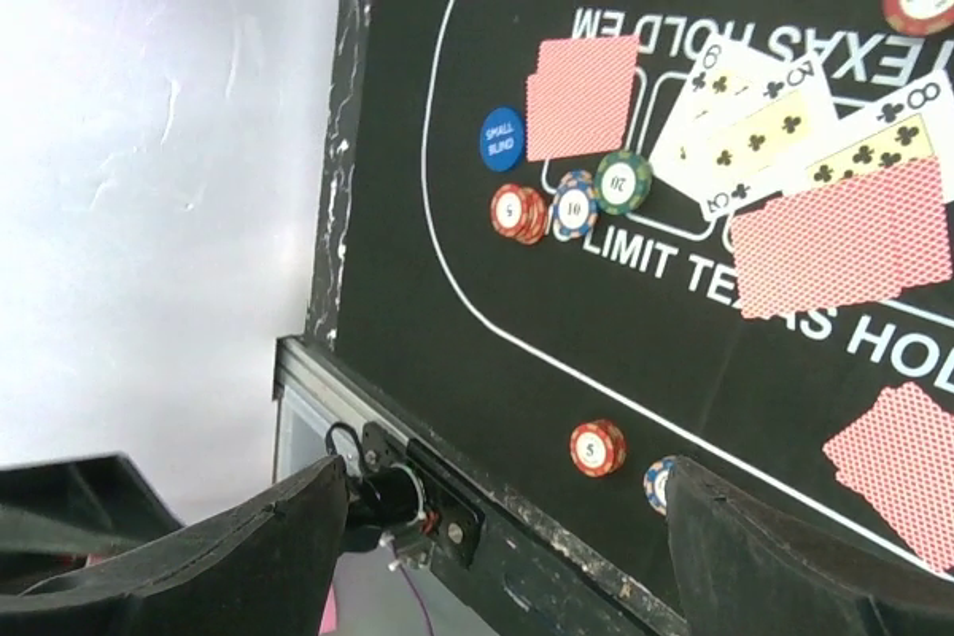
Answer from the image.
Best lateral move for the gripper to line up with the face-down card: right.
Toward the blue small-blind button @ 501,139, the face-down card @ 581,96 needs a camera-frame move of 2.3 in to the left, 0.4 in down and 2.2 in forward.
